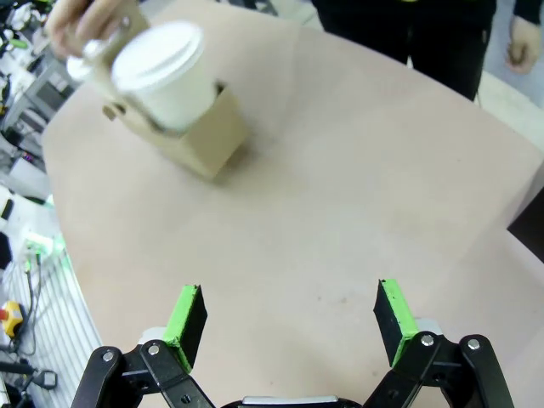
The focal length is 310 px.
Prompt: Could you check if pixel (503, 337) is closer to the camera than 20 in?
Response: Yes.

Prompt: So how far away from us is pixel (261, 70) in this picture? Use a full sentence.
Response: The range from the camera to pixel (261, 70) is 19.1 in.

Prompt: Which is further off, pixel (222, 27) or pixel (320, 395)? Use a full sentence.
Response: Of pixel (222, 27) and pixel (320, 395), the more remote from the camera is pixel (222, 27).

Prompt: Which is more close to camera, pixel (437, 167) or pixel (50, 309)? Use a full sentence.
Response: In this photo, of pixel (437, 167) and pixel (50, 309), the one closer to the camera is pixel (437, 167).

Prompt: Depth estimate for pixel (64, 110), please. Use a full sentence.
Response: Along the camera's viewing axis, pixel (64, 110) is 28.4 in out.

